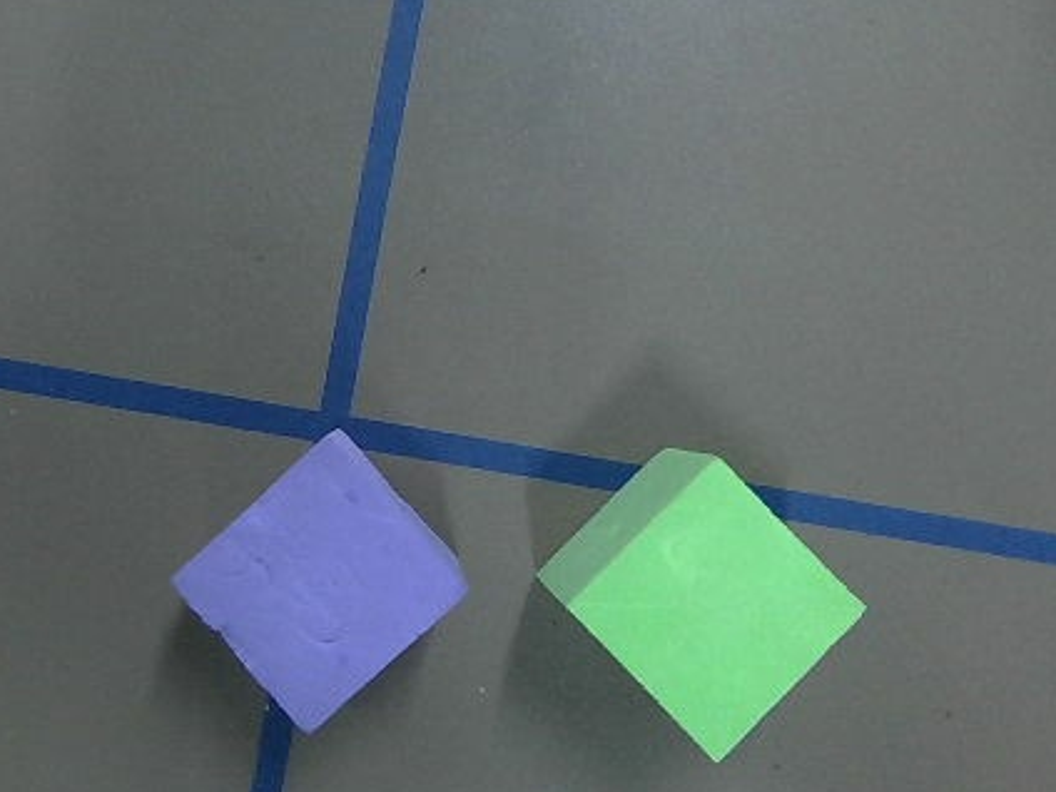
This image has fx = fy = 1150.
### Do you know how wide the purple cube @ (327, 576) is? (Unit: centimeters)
6.1

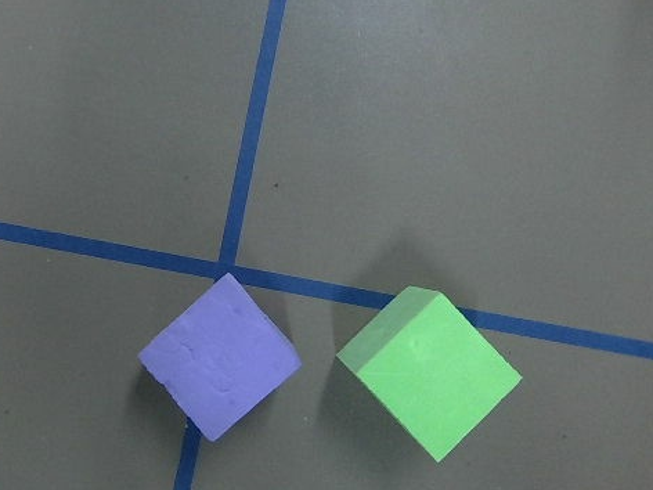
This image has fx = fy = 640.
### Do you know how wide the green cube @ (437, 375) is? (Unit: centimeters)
7.6

